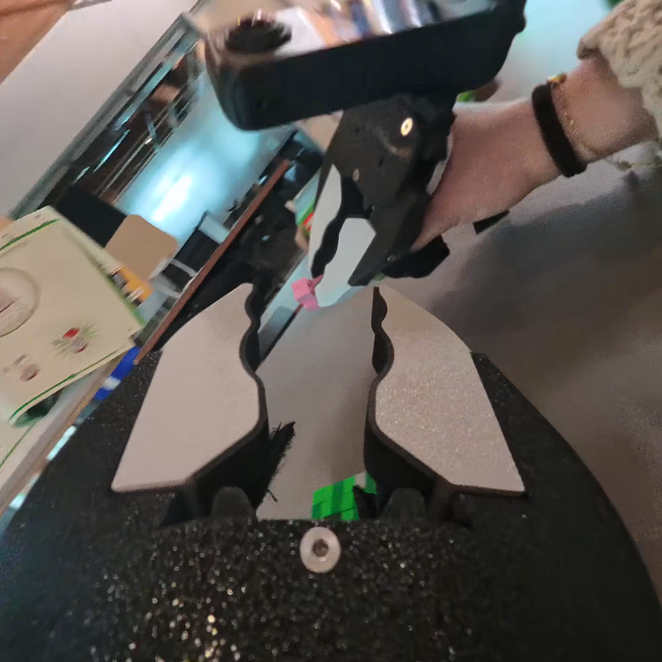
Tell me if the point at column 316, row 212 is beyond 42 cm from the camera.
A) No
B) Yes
A
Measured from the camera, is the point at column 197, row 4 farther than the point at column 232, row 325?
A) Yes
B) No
A
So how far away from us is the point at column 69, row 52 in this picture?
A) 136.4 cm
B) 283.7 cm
B
